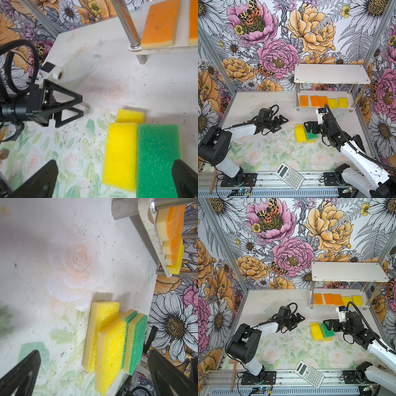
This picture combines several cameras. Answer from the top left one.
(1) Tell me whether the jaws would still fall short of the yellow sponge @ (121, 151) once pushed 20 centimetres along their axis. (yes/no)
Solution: No
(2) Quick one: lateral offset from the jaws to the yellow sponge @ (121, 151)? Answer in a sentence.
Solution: Measured left/right from the fingertips, the yellow sponge @ (121, 151) sits 11 millimetres right.
